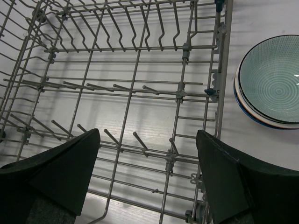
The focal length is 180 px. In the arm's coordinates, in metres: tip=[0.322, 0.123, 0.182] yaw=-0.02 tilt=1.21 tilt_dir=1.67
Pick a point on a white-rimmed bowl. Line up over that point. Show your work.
White-rimmed bowl: at (243, 103)
Going straight down, the gripper lands at: (178, 150)
Offset right in the picture ≈ 0.092 m
Offset up in the picture ≈ 0.053 m
Picture right, in the arm's axes = (cos(yaw), sin(yaw)) = (cos(-0.02), sin(-0.02)) = (1.000, -0.020)
Picture up, in the arm's axes = (-sin(yaw), cos(yaw)) = (0.020, 1.000)
Move = offset right × picture right + offset up × picture up = 0.092 × (1.000, -0.020) + 0.053 × (0.020, 1.000) = (0.093, 0.051) m
Target = tip + move = (0.322, 0.123) + (0.093, 0.051) = (0.415, 0.174) m
Length of the move = √(0.093² + 0.051²) = 0.106 m
Lined up before moving (within 0.02 m)? 0.106 ≥ 0.02, so no
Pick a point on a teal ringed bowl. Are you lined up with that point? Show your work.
Teal ringed bowl: at (273, 77)
Going straight down, the gripper lands at: (178, 150)
Offset right in the picture ≈ 0.141 m
Offset up in the picture ≈ 0.096 m
Picture right, in the arm's axes = (cos(yaw), sin(yaw)) = (cos(-0.02), sin(-0.02)) = (1.000, -0.020)
Picture up, in the arm's axes = (-sin(yaw), cos(yaw)) = (0.020, 1.000)
Move = offset right × picture right + offset up × picture up = 0.141 × (1.000, -0.020) + 0.096 × (0.020, 1.000) = (0.143, 0.093) m
Target = tip + move = (0.322, 0.123) + (0.143, 0.093) = (0.465, 0.216) m
Length of the move = √(0.143² + 0.093²) = 0.171 m
Lined up (within 0.02 m)? 0.171 ≥ 0.02, so no
